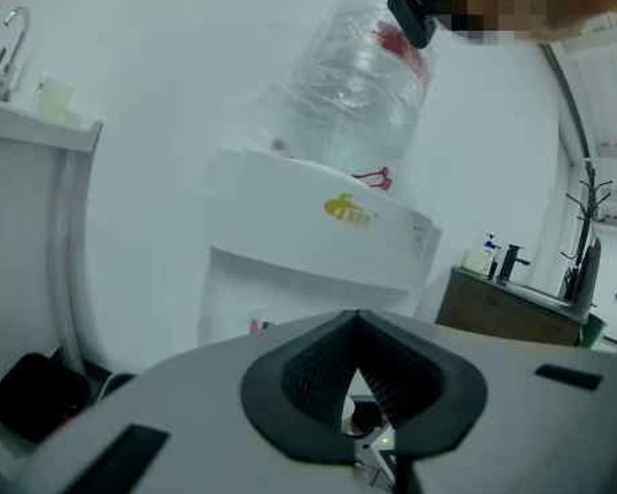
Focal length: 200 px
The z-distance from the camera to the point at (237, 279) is 22.3 centimetres.
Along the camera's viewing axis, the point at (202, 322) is 22.2 centimetres out.
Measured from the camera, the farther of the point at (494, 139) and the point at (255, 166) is the point at (494, 139).
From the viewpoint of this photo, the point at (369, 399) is 26.5 centimetres away.
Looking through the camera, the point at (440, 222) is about 58.5 centimetres away.
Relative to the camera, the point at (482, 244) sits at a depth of 64.3 centimetres.
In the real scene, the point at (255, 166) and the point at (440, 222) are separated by 63.8 centimetres, point to point.
